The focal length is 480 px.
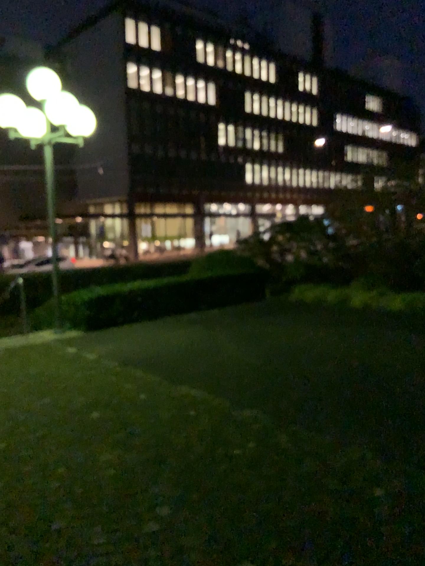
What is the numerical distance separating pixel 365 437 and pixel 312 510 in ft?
3.63

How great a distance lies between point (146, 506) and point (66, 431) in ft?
4.44

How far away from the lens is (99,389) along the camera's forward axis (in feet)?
16.0

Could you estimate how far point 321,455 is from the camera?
331cm

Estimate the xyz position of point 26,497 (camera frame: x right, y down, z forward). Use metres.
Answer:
(-1.11, 1.33, 2.89)

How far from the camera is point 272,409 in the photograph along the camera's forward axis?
4.22m

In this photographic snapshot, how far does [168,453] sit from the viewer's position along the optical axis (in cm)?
342

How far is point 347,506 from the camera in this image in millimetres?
2691

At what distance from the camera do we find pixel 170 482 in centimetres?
302

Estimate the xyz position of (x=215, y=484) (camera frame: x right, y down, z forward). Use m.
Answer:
(0.02, 1.29, 2.97)

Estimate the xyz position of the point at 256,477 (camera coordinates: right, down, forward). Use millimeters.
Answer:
(286, 1273, 3045)

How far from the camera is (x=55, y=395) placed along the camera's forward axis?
15.5ft

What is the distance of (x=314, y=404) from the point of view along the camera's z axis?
4.28 meters

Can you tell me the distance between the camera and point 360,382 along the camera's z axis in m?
4.82
